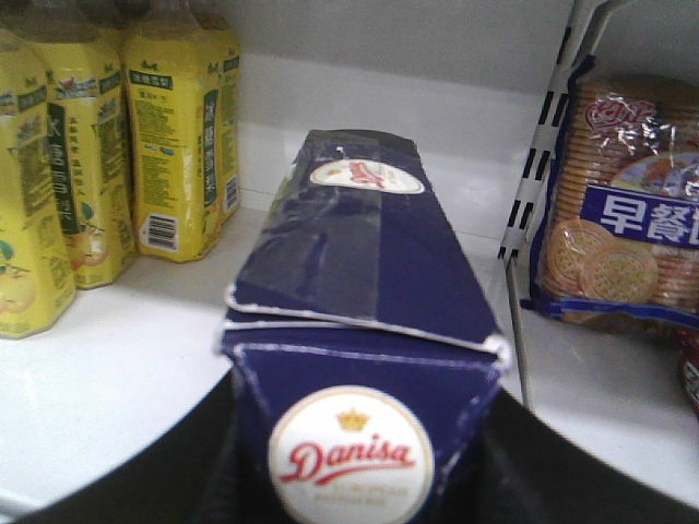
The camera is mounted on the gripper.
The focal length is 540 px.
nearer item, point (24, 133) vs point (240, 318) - point (240, 318)
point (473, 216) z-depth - 51 cm
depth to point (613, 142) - 38 cm
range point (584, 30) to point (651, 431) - 28 cm
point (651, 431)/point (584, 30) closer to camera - point (651, 431)
